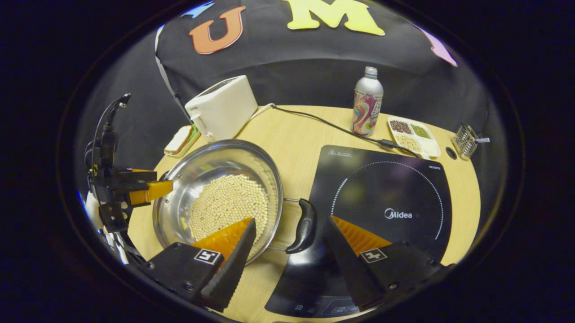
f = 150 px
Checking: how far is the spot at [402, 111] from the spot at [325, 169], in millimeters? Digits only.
511

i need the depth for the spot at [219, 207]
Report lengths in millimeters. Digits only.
229

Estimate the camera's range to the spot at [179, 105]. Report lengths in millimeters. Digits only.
634

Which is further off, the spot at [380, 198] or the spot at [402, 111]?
spot at [402, 111]

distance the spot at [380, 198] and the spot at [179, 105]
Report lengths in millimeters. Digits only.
1034

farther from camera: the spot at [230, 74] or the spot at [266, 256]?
spot at [230, 74]

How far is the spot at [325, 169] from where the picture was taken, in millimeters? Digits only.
234

